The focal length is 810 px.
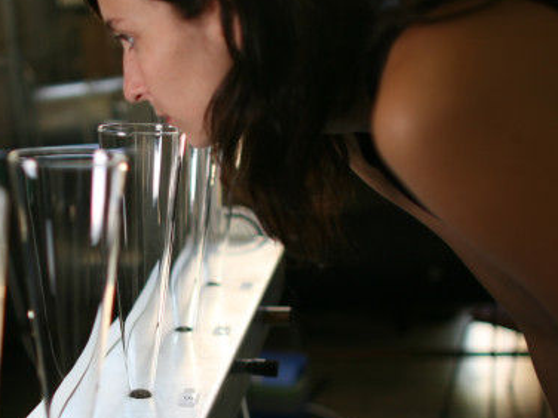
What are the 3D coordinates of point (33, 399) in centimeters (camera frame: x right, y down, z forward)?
(-28, 22, 89)

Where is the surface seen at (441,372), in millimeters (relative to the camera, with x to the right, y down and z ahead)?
(620, 635, 3195)

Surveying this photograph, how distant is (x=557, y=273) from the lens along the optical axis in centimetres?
57

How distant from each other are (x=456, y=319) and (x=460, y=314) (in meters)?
0.04

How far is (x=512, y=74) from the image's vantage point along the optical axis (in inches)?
22.2

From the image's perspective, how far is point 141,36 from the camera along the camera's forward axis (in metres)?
0.76

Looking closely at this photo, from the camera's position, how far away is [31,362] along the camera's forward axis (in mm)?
680

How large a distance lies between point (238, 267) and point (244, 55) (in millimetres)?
772

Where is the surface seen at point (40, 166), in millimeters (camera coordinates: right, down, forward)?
(-169, -31, 566)

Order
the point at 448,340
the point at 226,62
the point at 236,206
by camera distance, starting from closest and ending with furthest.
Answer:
the point at 226,62, the point at 236,206, the point at 448,340

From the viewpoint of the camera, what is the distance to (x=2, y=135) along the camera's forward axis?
3.70 metres

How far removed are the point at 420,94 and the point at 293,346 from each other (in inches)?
95.7

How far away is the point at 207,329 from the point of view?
1084mm

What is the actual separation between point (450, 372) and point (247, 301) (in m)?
2.14

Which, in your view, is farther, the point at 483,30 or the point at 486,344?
the point at 486,344

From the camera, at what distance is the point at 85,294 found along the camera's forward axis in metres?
0.62

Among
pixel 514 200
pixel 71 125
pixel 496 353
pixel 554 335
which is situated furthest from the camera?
pixel 71 125

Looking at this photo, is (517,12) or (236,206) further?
(236,206)

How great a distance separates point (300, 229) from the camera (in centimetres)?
93

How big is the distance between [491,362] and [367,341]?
0.47 metres

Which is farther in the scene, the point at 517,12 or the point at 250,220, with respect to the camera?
the point at 250,220

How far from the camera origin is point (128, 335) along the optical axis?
832 mm

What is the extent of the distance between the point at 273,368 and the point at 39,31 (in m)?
3.15
